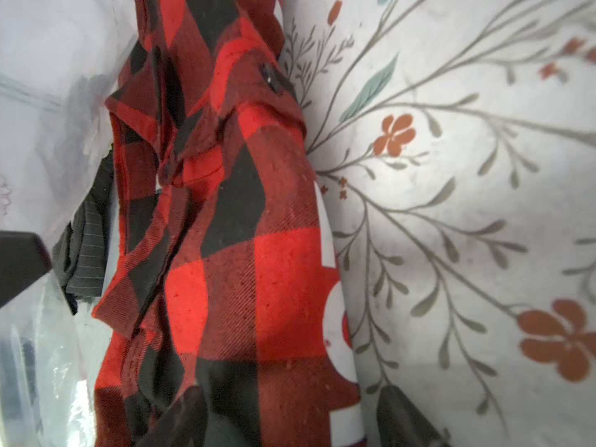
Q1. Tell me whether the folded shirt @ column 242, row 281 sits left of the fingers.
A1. Yes.

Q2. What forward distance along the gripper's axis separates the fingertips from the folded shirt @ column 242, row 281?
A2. The folded shirt @ column 242, row 281 is 2 cm ahead.

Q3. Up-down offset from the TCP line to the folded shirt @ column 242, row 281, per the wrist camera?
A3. Around 3 cm up, I think.

